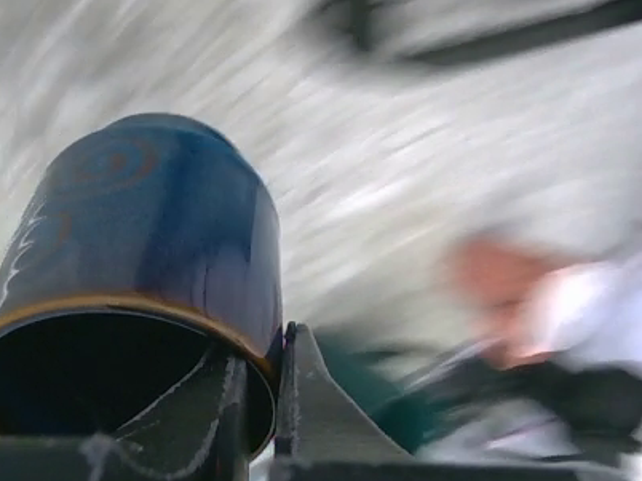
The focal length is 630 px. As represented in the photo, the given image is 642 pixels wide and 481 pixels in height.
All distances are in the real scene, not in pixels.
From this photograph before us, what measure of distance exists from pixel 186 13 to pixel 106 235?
206mm

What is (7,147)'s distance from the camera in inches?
10.36

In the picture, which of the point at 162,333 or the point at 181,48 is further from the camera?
the point at 181,48

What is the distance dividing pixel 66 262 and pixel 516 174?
0.456m

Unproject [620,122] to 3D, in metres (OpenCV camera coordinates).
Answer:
(0.279, -0.110, 0.594)

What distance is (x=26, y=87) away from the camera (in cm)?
26.0

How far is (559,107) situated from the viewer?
520 millimetres

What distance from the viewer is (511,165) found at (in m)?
0.505

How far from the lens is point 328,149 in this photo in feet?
1.238

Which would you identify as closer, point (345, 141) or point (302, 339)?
point (302, 339)

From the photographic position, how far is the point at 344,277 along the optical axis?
426 millimetres

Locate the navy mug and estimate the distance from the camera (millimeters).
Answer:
[134,272], 111 millimeters

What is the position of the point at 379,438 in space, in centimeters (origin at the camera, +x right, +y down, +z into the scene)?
(0.8, 2.6, 8.1)

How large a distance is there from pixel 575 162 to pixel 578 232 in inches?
3.38

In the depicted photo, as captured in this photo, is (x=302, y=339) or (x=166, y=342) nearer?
(x=302, y=339)

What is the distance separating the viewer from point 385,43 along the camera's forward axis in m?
0.376

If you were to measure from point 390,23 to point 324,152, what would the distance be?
0.085 metres

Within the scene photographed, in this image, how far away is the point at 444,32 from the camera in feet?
1.327
